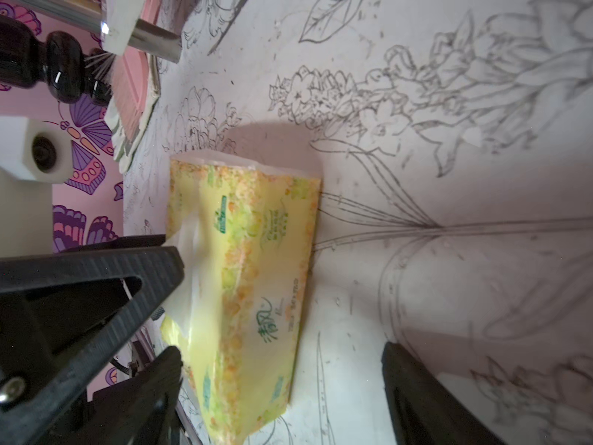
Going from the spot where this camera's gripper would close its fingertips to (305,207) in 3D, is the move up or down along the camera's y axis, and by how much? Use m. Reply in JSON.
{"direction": "up", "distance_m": 0.056}

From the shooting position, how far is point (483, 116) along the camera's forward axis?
7.9 cm

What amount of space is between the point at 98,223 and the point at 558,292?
68.5 centimetres

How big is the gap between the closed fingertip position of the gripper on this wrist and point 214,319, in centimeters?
3.7

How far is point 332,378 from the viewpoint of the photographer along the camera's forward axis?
0.402 ft

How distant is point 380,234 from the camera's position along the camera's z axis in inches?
4.08

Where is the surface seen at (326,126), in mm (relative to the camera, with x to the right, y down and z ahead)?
(14, -44, 122)

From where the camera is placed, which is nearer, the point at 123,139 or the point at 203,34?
the point at 203,34

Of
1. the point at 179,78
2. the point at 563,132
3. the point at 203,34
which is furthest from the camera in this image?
the point at 179,78

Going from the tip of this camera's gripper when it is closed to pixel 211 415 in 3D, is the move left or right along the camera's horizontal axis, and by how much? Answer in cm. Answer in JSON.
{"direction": "left", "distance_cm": 3.6}

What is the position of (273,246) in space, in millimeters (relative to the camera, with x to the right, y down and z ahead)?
(-10, 10, 108)

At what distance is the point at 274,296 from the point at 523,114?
103mm

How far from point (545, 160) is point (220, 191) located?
0.106 metres

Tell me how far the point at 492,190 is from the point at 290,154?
9.1cm

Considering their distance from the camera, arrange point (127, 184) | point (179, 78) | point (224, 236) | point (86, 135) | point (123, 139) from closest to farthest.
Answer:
1. point (224, 236)
2. point (179, 78)
3. point (123, 139)
4. point (127, 184)
5. point (86, 135)

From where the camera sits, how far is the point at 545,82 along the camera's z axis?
0.069 meters

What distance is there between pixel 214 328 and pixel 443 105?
0.121 meters

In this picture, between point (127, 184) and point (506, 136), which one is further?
point (127, 184)

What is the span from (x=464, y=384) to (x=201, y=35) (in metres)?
0.288

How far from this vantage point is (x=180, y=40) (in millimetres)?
258

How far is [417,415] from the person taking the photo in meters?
0.080

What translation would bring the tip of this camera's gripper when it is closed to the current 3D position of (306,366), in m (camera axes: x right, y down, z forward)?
(0.010, 0.022, 0.038)

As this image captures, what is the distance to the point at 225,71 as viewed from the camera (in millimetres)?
189

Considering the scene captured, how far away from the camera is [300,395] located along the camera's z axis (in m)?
0.138

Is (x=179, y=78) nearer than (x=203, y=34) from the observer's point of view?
No

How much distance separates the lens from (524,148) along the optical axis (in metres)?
0.073

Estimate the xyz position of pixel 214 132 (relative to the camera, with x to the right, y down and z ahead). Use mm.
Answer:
(-70, -71, 205)
